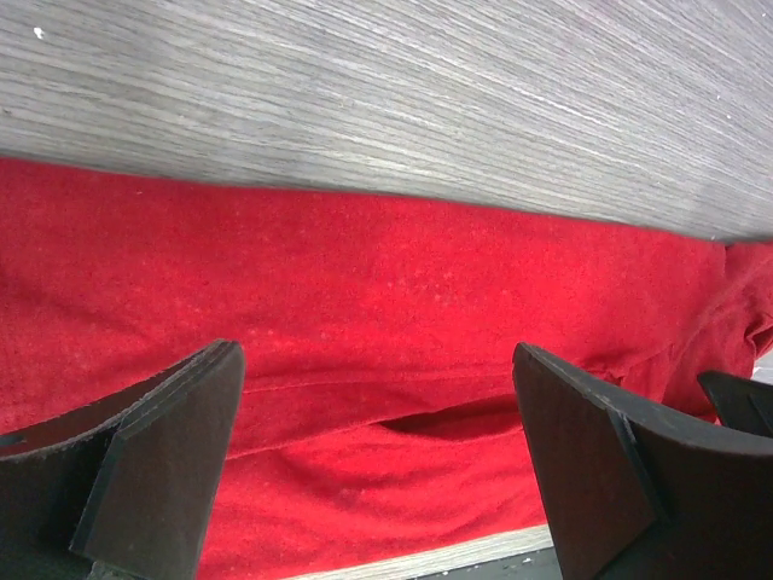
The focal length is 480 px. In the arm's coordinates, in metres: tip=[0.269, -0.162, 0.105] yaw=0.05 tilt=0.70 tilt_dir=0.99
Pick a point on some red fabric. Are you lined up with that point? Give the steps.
Red fabric: pixel (379, 313)
Going straight down, the gripper lands at: (297, 279)
Error right in the picture: about 0.043 m
Error up in the picture: about -0.024 m
Picture right, in the arm's axes = (cos(yaw), sin(yaw)) = (cos(0.05), sin(0.05)) = (0.999, 0.050)
Picture up, in the arm's axes = (-sin(yaw), cos(yaw)) = (-0.050, 0.999)
Move = error right * picture right + error up * picture up = 0.043 * (0.999, 0.050) + (-0.024) * (-0.050, 0.999) = (0.044, -0.022) m
Goal = tip + move = (0.269, -0.162) + (0.044, -0.022) = (0.313, -0.184) m
Distance to move = sqrt(0.044^2 + (-0.022)^2) = 0.049 m
Lined up (within 0.02 m)? 0.049 >= 0.02, so no
